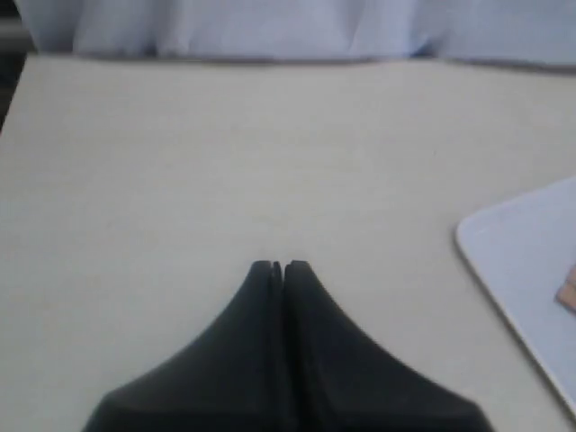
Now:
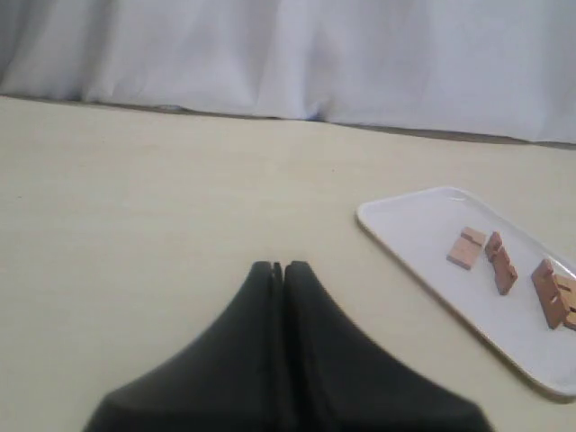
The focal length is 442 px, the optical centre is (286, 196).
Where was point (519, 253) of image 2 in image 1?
out of view
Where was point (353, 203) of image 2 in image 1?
[456, 208]
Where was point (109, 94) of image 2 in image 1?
[185, 48]
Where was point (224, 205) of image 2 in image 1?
[309, 218]
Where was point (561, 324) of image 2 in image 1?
out of view
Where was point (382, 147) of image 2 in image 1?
[504, 101]
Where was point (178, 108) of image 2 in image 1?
[263, 58]
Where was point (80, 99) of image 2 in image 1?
[155, 53]
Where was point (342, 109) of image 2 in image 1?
[460, 46]
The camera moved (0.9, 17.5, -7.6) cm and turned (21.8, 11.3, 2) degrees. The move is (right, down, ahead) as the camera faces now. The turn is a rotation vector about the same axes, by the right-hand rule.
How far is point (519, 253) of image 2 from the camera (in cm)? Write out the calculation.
Match in image 1: out of view, so can't triangulate
Depth ≈ 50.4 cm
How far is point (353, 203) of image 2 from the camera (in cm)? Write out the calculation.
Match in image 1: (456, 208)
Lens distortion: small
Corrected for the turn = (456, 208) rotated by (-21.8, -11.3, -2) degrees = (374, 377)
Disparity in y = 377 - 203 = 174 px
Pixels from centre = 377 - 196 = 181 px
Depth = (focal length · move down - pixels from centre · move ahead) / disparity = (442 · 17.5 - 181 · (-7.6)) / 174 = (7735 - (-1375.6)) / 174 = 9110.6 / 174 = 52.4 cm
